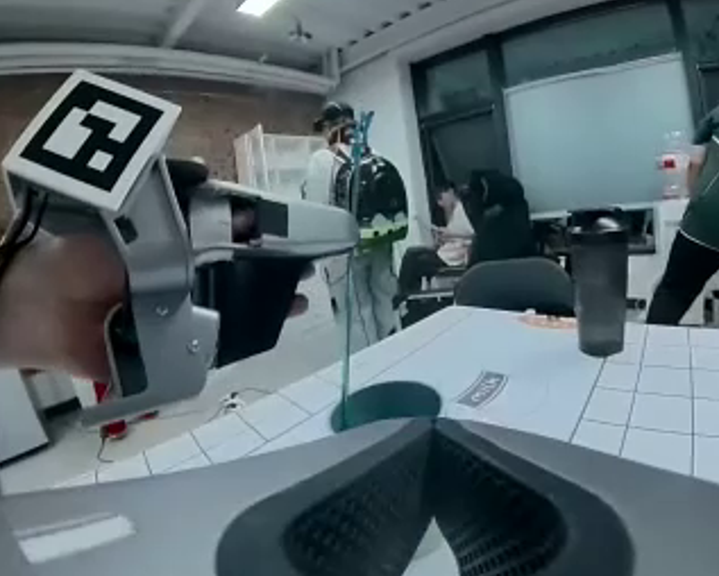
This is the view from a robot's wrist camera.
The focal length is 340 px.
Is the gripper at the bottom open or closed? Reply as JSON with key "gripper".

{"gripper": "open"}

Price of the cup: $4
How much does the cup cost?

It costs $4.

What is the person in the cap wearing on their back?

The person in the cap has a shiny black backpack on their back.

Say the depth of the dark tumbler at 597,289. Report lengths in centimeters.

Roughly 39.3 centimetres from the viewpoint.

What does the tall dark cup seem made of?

It seems to be made of dark, see-through plastic.

